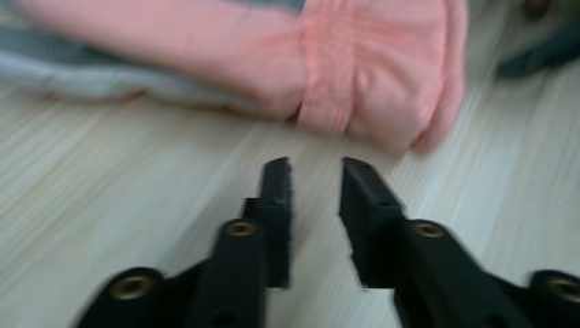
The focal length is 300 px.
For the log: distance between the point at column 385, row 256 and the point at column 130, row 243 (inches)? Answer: 4.0 inches
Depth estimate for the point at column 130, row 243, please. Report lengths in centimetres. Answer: 12.2 centimetres
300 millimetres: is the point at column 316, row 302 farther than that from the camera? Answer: No
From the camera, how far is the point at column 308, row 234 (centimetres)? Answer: 13.0 centimetres
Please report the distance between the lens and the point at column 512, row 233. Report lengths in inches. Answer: 5.5 inches
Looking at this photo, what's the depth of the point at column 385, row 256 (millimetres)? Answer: 77 millimetres
